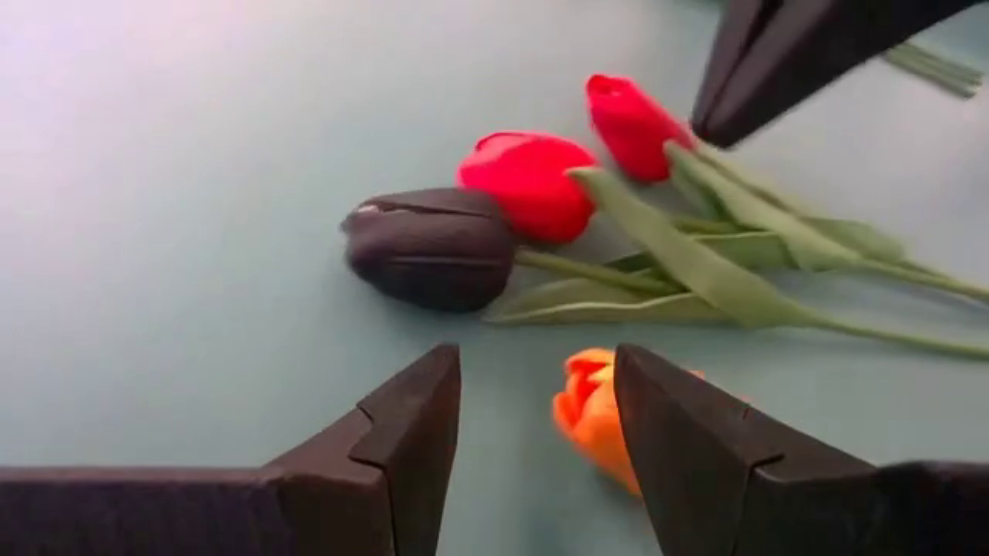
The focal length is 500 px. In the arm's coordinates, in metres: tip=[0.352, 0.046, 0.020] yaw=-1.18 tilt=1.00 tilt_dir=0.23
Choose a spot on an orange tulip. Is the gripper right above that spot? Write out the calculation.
Orange tulip: pixel (595, 417)
Where the gripper would land: (508, 421)
Error right in the picture ≈ 0.013 m
Error up in the picture ≈ -0.008 m
Picture right, in the arm's axes = (cos(yaw), sin(yaw)) = (cos(-1.18), sin(-1.18)) = (0.381, -0.925)
Picture up, in the arm's axes = (-sin(yaw), cos(yaw)) = (0.925, 0.381)
Move = error right × picture right + error up × picture up = 0.013 × (0.381, -0.925) + (-0.008) × (0.925, 0.381) = (-0.002, -0.015) m
New position = tip + move = (0.352, 0.046) + (-0.002, -0.015) = (0.350, 0.031) m
Distance to move = √((-0.002)² + (-0.015)²) = 0.015 m
Lined up (within 0.02 m)? 0.015 < 0.02, so yes
